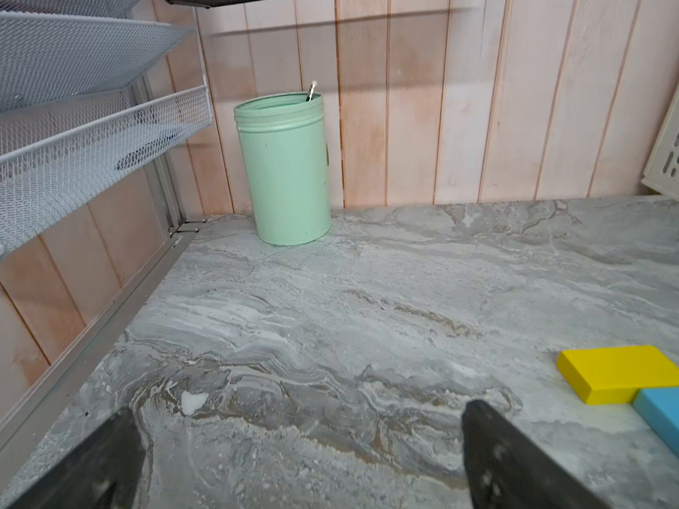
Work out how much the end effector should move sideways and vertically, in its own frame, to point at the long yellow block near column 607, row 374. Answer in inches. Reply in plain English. To line the gripper up with the long yellow block near column 607, row 374 in its own frame, it should move 7.8 inches to the right and 3.4 inches down.
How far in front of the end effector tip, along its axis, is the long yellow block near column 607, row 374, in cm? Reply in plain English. Along the tool axis, the long yellow block near column 607, row 374 sits beyond the tool tip by 8.8 centimeters.
